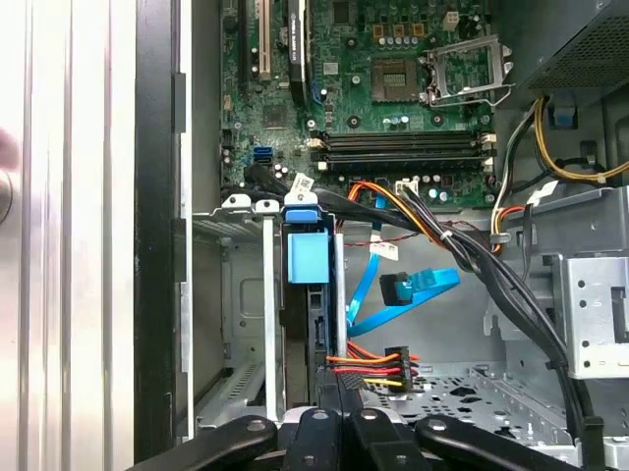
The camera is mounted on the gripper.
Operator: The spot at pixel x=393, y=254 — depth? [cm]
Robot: 30.2cm
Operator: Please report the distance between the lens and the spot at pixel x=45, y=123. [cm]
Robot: 37.8cm
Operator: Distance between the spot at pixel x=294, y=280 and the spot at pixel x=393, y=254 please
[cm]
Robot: 12.3cm
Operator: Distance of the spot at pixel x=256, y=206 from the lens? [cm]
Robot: 20.7cm
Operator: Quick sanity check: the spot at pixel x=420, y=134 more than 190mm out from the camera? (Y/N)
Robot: Y
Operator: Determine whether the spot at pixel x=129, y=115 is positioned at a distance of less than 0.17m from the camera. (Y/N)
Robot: N
